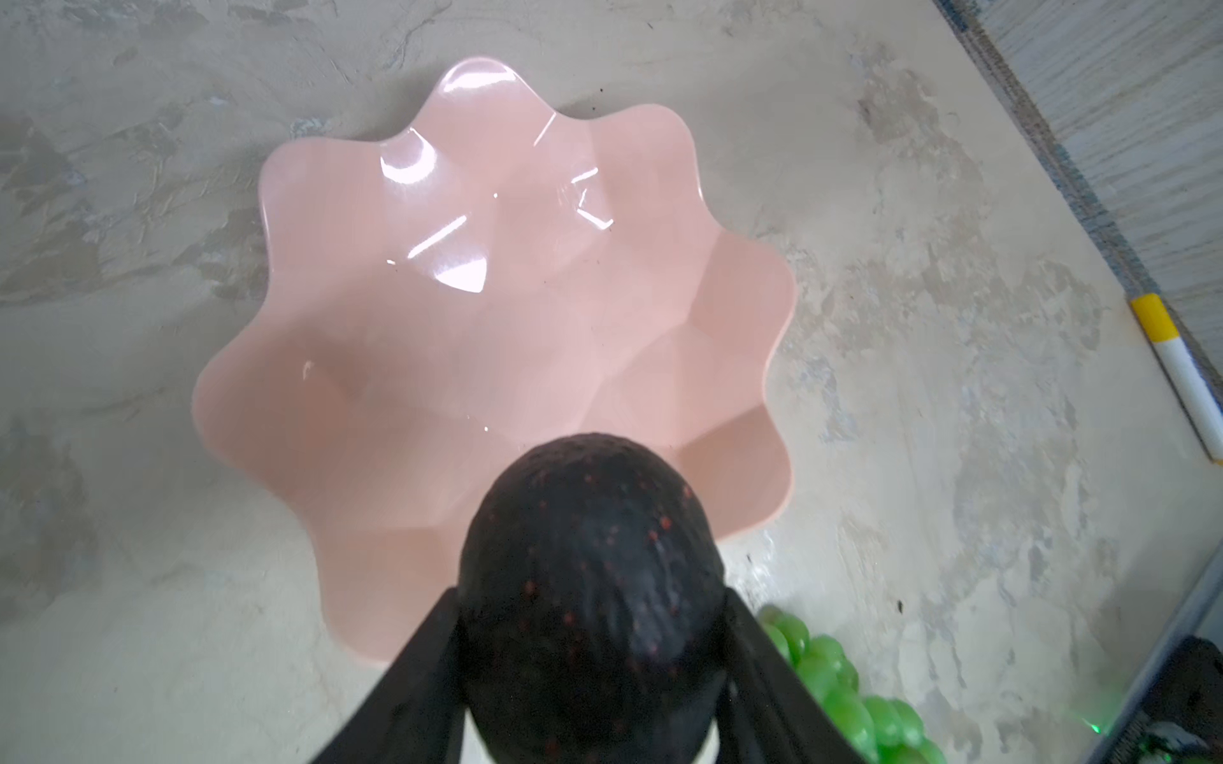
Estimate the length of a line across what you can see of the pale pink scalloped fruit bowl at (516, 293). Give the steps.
Physical size ≈ 24.8 cm
Edge pixels: (203, 441), (752, 242)
Size in the image = √((752 - 203)² + (441 - 242)²) = 584 px
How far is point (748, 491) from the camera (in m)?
0.196
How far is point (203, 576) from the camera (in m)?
0.196
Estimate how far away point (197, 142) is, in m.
0.233
